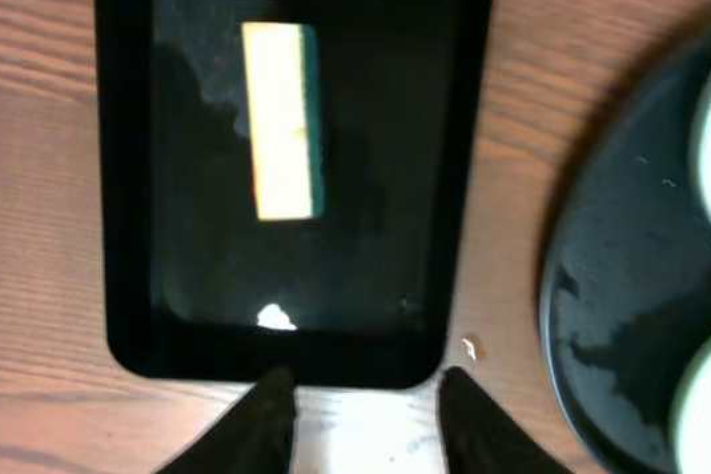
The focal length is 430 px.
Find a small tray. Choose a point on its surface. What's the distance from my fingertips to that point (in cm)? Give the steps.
Where the fingertips would meet: pixel (362, 388), depth ~ 9.5 cm
Small tray: pixel (350, 269), depth ~ 27.2 cm
Forward = object depth - fingertip depth = 27.2 - 9.5 = 17.7 cm
Right of the fingertips ~ -0.9 cm
Down from the fingertips ~ -1.2 cm
Straight-line distance = sqrt(forward**2 + right**2 + down**2) = sqrt(17.7**2 + (-0.9)**2 + (-1.2)**2) = 17.8 cm
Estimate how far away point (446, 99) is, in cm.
25.4
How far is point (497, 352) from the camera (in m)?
0.294
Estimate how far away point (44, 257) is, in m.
0.260
